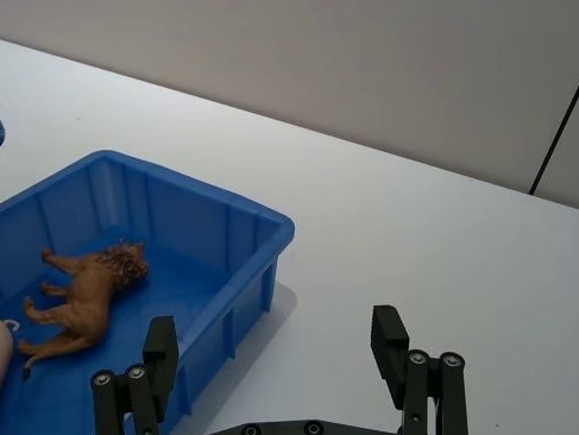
- What depth would a depth sensor at the camera report for the spot at pixel <277, 430>?
(1) 5.8 cm
(2) 11.3 cm
(3) 22.0 cm
(4) 3.0 cm
- 2
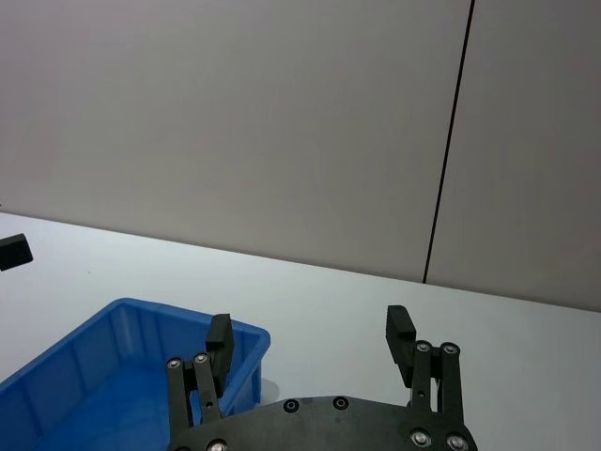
- What depth would a depth sensor at the camera report for the spot at pixel <112, 65>?
(1) 28.2 cm
(2) 58.5 cm
- 2
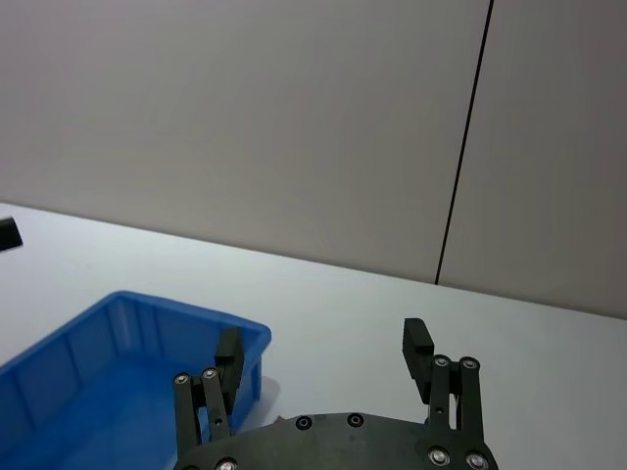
- What depth would a depth sensor at the camera report for the spot at pixel <404, 155>?
(1) 194.7 cm
(2) 80.7 cm
(3) 52.0 cm
(4) 125.3 cm
- 3
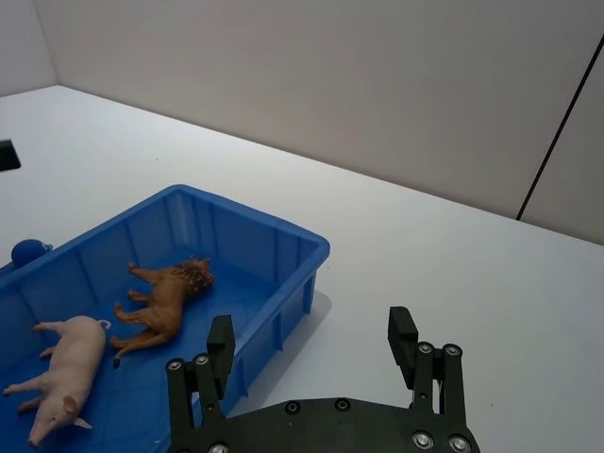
- What depth would a depth sensor at the camera report for the spot at pixel <253, 89>?
(1) 19.0 cm
(2) 58.6 cm
(3) 33.4 cm
- 2
